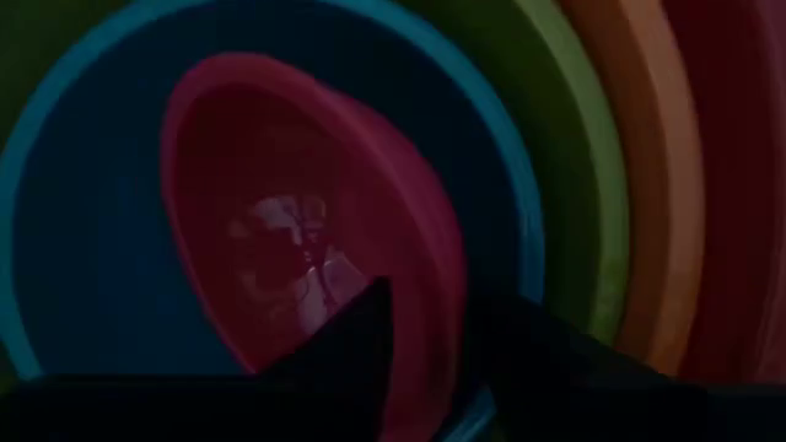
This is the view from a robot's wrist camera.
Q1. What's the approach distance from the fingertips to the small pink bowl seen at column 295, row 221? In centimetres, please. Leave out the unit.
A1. 1.9

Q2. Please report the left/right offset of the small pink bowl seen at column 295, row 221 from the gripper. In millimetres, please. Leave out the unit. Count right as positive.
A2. -41

